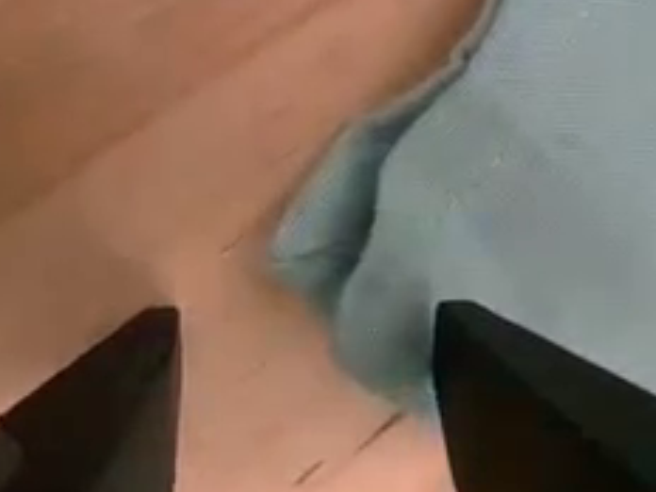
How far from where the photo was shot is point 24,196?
0.304 ft

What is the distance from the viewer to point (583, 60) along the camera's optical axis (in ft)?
0.383

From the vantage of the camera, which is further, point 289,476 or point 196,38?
point 289,476

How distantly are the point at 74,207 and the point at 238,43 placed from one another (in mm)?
25

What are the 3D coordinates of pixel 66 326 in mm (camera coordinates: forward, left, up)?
(100, 29, -9)

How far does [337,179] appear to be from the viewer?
10.8 centimetres

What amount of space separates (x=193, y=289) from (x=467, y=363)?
32mm

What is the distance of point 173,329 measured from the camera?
96 millimetres

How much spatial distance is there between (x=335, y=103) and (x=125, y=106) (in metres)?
0.024

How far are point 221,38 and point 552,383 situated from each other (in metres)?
0.047

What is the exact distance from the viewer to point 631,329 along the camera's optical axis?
0.137 metres

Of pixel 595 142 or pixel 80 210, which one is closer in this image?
pixel 80 210

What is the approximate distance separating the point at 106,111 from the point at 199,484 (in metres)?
0.049

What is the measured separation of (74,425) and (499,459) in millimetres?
41

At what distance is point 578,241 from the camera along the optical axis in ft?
0.416

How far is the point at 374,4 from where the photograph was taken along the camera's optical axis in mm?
102

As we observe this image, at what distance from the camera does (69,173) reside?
9.4cm

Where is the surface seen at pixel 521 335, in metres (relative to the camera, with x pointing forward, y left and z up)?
(0.098, -0.019, -0.009)

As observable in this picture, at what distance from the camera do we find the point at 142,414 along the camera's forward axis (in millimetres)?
77

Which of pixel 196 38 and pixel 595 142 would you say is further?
pixel 595 142

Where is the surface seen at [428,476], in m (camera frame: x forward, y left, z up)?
(0.130, -0.013, -0.032)
